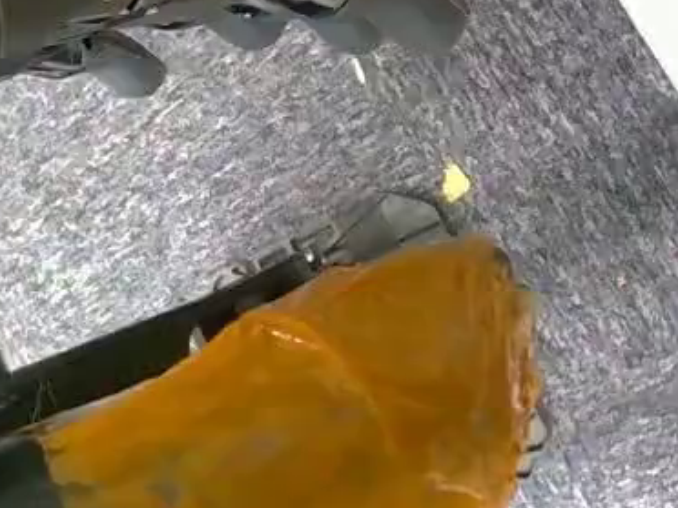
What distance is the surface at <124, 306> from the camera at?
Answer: 79.5 cm.
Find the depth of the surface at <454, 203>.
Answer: Close to 67.8 cm.
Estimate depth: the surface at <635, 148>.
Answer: 63.3 cm, roughly.
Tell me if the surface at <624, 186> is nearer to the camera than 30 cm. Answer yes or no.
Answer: No
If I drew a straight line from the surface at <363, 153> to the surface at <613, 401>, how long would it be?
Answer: It's about 29.5 cm.
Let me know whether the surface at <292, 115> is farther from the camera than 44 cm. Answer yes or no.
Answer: Yes
